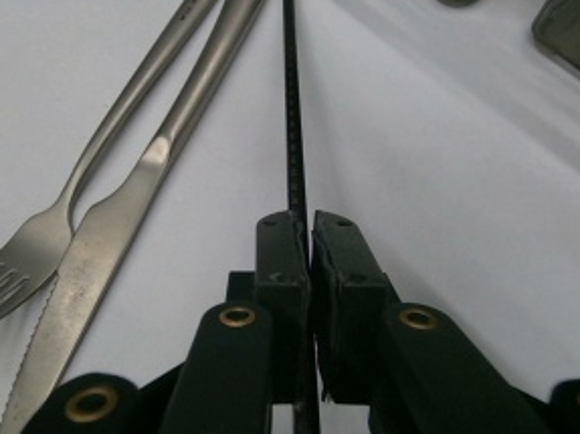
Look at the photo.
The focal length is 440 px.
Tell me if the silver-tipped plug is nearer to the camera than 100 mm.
not found
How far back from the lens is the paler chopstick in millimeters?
not in this picture
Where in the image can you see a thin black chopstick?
[292, 103]
